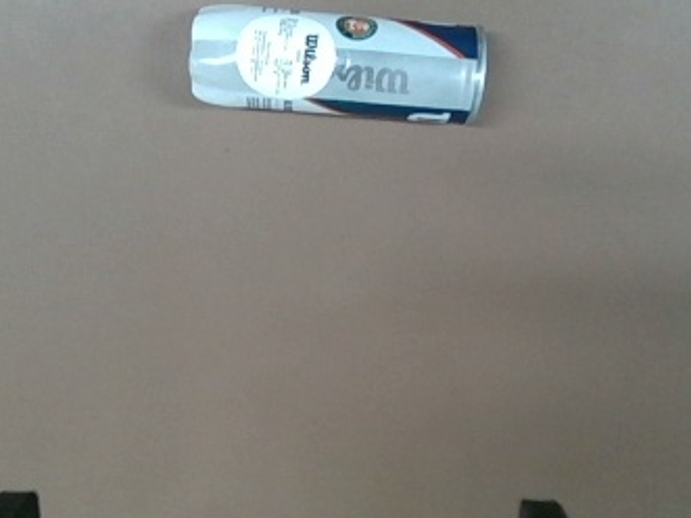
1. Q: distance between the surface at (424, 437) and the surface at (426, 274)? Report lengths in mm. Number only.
153
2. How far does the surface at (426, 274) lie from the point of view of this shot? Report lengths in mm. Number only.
693
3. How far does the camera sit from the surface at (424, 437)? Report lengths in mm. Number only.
734
